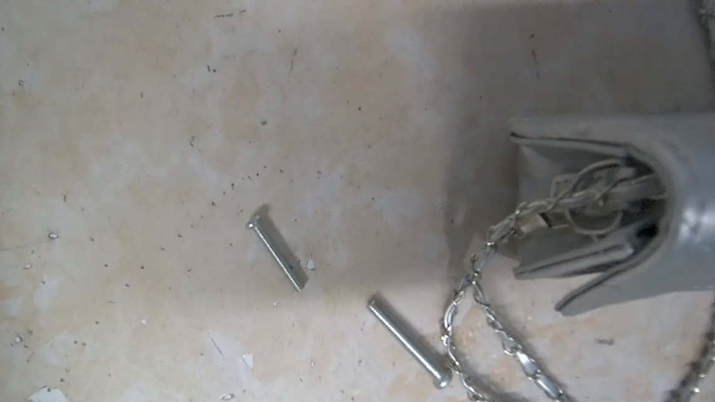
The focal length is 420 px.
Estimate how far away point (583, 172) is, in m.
0.12
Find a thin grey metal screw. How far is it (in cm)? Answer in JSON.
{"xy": [431, 360], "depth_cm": 16.6}
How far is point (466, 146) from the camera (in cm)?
16.9
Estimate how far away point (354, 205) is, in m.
0.17
